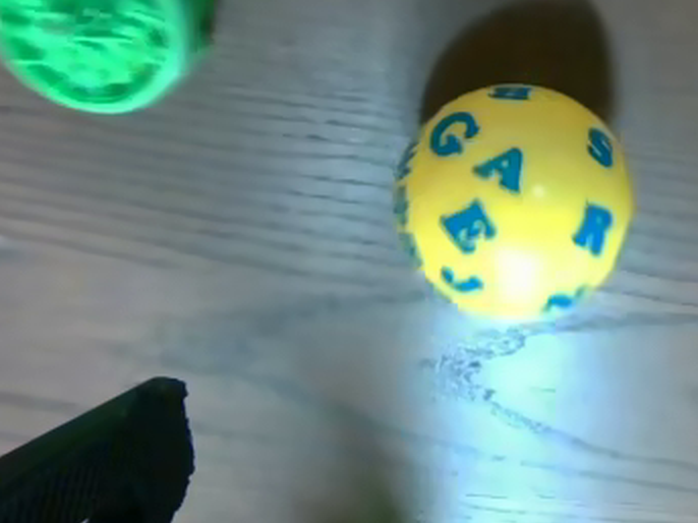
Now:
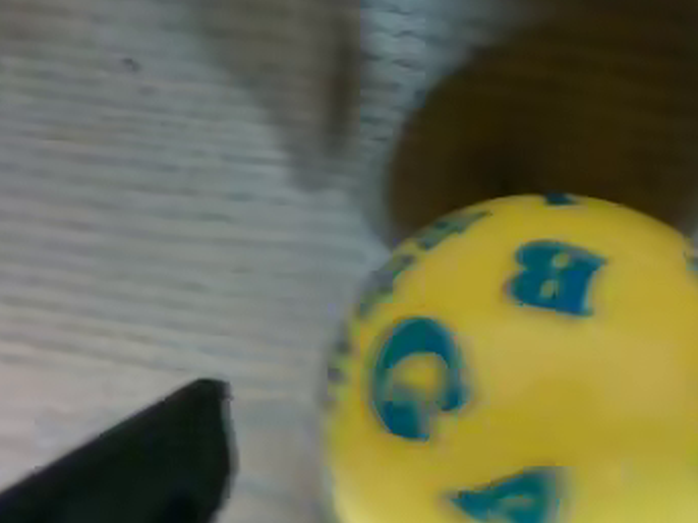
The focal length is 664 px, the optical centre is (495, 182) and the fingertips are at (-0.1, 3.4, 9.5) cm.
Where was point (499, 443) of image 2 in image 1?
[492, 144]
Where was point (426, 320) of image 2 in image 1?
[455, 113]
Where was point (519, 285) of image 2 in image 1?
[496, 94]
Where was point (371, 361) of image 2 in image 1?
[431, 135]
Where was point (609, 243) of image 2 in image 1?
[535, 87]
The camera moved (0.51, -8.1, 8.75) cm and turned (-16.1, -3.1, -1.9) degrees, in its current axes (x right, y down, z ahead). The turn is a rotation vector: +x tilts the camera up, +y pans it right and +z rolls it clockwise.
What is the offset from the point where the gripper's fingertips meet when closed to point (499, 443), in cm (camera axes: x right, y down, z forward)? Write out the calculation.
Same point in image 1: (492, 144)
Lens distortion: small
Without the rotation = (492, 144) rotated by (16.1, 3.1, 1.9) degrees = (534, -51)
Shift in y = -51 - 443 = -494 px
Pixels from centre = -51 - 182 = -233 px
Depth = (focal length * move down - pixels from centre * move ahead) / shift = (664 * (-8.1) - (-233) * 8.75) / (-494) = (-5378.4 - (-2038.75)) / (-494) = -3339.65 / (-494) = 6.8 cm
Right of the camera = (x - centre x) * depth / focal length = (499 - 495) * 6.8 / 664 = 0.0 cm
Down from the camera = (y - centre y) * depth / focal length = (443 - 182) * 6.8 / 664 = 2.7 cm
From the fingertips = (right, down, depth) - fingertips = (0.0, 2.7, 6.8) - (-0.1, 3.4, 9.5) = (0.1, -0.7, -2.7) cm
Between the fingers? no
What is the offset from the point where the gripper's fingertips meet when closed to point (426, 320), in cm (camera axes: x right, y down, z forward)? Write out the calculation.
Same point in image 1: (455, 113)
Lens distortion: small
Without the rotation = (455, 113) rotated by (16.1, 3.1, 1.9) degrees = (495, -87)
Shift in y = -87 - 320 = -407 px
Pixels from centre = -87 - 182 = -269 px
Depth = (focal length * move down - pixels from centre * move ahead) / shift = (664 * (-8.1) - (-269) * 8.75) / (-407) = (-5378.4 - (-2353.75)) / (-407) = -3024.65 / (-407) = 7.4 cm
Right of the camera = (x - centre x) * depth / focal length = (426 - 495) * 7.4 / 664 = -0.8 cm
Down from the camera = (y - centre y) * depth / focal length = (320 - 182) * 7.4 / 664 = 1.5 cm
From the fingertips = (right, down, depth) - fingertips = (-0.8, 1.5, 7.4) - (-0.1, 3.4, 9.5) = (-0.7, -1.9, -2.1) cm
Between the fingers? no
